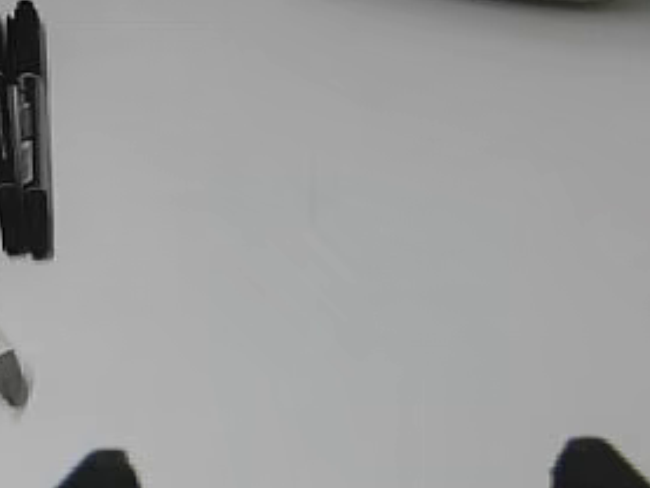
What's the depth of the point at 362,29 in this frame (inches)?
20.0 in
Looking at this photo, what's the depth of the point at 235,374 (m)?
0.393 m
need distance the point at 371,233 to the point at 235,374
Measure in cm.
8.0 cm
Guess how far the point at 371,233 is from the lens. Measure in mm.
434 mm
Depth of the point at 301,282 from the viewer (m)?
0.418 m
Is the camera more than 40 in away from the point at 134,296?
No
